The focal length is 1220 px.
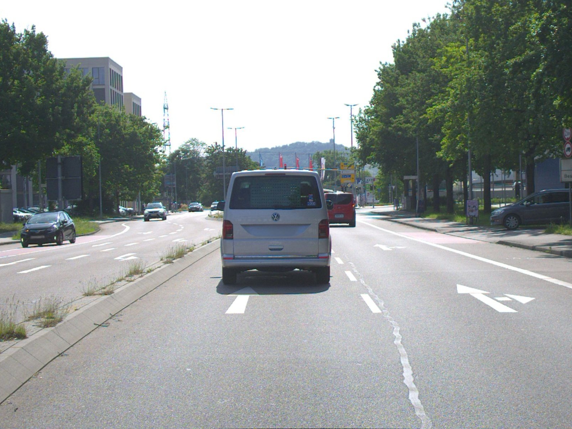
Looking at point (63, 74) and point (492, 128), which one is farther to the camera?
point (63, 74)

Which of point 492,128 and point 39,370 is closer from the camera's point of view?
point 39,370

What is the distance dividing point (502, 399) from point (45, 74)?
239ft

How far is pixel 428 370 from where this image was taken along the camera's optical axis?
34.7ft

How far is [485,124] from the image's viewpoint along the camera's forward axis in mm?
60787

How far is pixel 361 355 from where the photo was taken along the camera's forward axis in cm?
1147

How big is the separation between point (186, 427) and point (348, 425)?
1.06m

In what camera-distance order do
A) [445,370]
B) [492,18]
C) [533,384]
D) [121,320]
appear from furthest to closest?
[492,18] > [121,320] > [445,370] > [533,384]

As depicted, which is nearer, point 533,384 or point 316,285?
point 533,384

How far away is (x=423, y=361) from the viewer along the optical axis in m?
11.0

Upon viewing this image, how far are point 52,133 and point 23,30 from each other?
261 inches

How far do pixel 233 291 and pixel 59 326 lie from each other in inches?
277

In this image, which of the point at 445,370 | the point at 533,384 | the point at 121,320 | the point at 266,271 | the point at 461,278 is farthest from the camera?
the point at 461,278

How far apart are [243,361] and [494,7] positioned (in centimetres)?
4804

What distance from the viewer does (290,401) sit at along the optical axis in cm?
897

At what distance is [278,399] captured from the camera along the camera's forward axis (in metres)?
8.94

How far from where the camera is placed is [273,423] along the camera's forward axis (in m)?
8.19

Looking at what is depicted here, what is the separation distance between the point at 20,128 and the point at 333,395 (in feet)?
222

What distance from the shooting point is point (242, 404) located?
8.80 meters

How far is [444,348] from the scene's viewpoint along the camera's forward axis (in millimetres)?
12031

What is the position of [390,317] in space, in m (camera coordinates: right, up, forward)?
(1.26, -1.24, 14.82)

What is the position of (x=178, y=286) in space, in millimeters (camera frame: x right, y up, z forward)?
(-1778, -1180, 20260)

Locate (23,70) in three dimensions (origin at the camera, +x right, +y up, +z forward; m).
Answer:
(-16.32, 8.91, 76.35)
